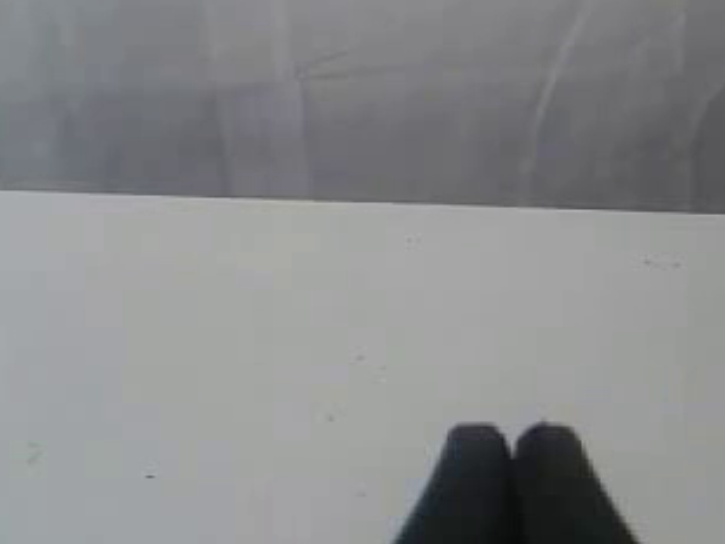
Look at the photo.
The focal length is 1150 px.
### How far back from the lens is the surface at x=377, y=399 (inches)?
I'd estimate 21.1 inches.

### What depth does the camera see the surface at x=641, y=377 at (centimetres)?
I'd estimate 54.1 centimetres.

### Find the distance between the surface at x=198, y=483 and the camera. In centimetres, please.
Somewhere near 48.5 centimetres.

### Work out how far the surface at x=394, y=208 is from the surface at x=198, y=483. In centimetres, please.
It comes to 31.9 centimetres.

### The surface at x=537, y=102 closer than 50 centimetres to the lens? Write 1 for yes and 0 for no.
0

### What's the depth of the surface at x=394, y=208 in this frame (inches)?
Close to 30.1 inches.

